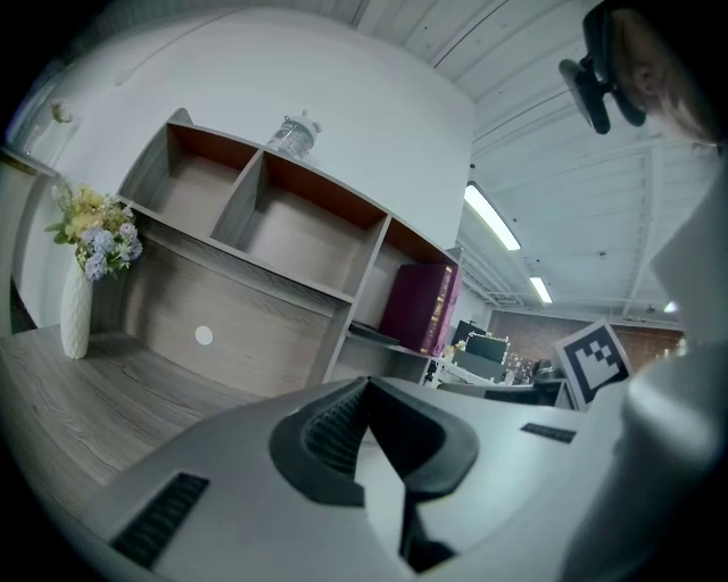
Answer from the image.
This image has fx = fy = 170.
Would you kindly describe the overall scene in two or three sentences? A gripper with dark jaws is in front of a wood-grain desk with a shelving unit against a white wall. Flowers in a white vase stand on the left, and dark red volumes sit on a shelf. Behind, a room with a white ceiling and bright strip lights opens up to the right.
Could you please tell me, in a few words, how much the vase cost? Sorry, the photo can't show that.
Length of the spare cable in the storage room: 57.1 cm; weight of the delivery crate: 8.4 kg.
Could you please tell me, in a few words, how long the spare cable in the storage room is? It is 57.1 cm long.
Checking: how far is the spot at (x=387, y=274) from my camera right now? A rough figure will do. Spell it out. fifty-one centimetres
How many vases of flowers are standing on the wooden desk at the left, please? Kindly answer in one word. One
Can you tell me whether the spot at (x=478, y=179) or the point at (x=374, y=335) is closer to the camera? the point at (x=374, y=335)
